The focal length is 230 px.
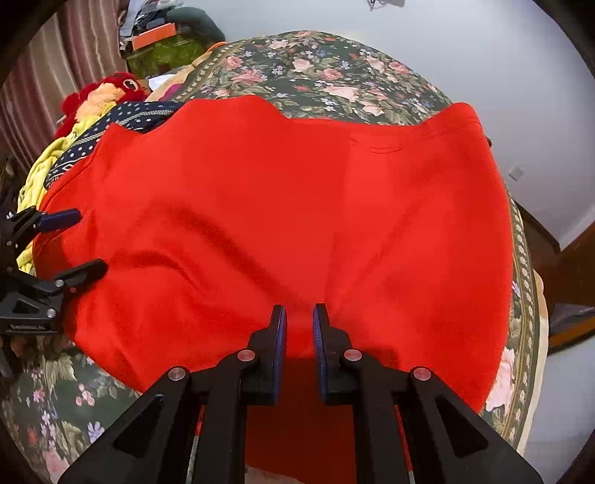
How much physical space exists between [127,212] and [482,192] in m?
0.269

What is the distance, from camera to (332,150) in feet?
0.554

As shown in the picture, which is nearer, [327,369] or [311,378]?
[327,369]

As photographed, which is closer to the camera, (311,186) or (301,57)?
(311,186)

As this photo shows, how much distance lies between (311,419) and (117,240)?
0.621 feet

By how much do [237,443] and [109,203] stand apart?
0.228 metres

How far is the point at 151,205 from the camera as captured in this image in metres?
0.154

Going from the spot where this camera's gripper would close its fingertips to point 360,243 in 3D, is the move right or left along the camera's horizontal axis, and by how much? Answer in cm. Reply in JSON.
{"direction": "right", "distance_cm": 3.6}

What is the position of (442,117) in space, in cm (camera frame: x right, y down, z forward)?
(11.1, -10.5, 13.1)

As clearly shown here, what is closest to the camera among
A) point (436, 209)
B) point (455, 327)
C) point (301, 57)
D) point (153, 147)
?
point (455, 327)

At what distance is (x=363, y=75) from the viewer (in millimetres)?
349

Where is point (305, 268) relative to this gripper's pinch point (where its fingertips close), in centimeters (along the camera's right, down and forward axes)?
(0.2, -2.6, 0.4)

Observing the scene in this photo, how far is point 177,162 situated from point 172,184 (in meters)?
0.028

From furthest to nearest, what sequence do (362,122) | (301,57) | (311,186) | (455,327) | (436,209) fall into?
(301,57)
(362,122)
(311,186)
(436,209)
(455,327)

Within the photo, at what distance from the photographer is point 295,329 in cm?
11.8

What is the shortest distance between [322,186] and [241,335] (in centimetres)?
11.0

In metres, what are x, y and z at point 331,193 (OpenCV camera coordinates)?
(0.022, -0.039, 0.153)

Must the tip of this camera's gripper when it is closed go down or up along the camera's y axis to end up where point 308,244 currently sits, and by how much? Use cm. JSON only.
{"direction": "up", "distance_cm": 4.0}

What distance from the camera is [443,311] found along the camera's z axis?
0.357 ft

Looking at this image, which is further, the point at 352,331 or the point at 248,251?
the point at 248,251

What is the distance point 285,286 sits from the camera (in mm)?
129

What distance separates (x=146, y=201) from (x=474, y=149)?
25.2 centimetres

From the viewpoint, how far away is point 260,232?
0.142 m

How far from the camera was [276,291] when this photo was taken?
0.128 metres

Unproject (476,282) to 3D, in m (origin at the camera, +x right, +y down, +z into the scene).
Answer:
(0.102, 0.018, 0.102)

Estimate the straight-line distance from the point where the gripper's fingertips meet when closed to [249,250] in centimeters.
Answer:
4.9

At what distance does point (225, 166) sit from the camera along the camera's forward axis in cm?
16.3
